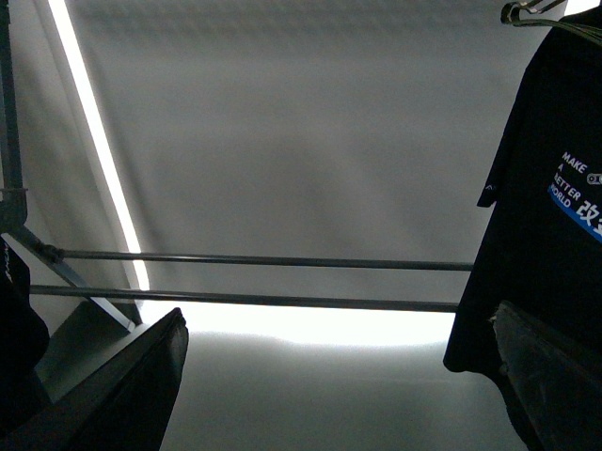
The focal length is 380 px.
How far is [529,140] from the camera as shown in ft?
2.14

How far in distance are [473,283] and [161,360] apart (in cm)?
81.6

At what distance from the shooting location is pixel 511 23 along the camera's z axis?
57.8 cm

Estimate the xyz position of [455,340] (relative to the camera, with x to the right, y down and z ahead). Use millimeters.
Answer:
(351, 252, 847)

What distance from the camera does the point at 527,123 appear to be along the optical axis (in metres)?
0.65

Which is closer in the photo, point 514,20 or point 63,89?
point 514,20

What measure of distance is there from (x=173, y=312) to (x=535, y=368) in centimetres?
8.7

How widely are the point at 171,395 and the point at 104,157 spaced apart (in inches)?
56.53

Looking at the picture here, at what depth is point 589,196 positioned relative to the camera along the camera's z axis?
570 mm

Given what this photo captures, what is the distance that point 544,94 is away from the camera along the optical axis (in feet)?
2.02

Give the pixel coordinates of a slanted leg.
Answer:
[71, 273]

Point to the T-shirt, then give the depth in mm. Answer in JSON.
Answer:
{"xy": [535, 187], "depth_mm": 669}

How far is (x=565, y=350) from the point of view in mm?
77

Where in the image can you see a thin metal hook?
[509,13]

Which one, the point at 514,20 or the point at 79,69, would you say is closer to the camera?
the point at 514,20

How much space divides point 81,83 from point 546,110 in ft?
4.19

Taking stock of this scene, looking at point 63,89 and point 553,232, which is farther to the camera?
point 63,89

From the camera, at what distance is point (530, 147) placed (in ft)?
2.15

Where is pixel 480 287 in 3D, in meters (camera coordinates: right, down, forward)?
(0.376, 0.122, 0.782)

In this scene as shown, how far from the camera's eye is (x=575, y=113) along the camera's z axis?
0.58 m
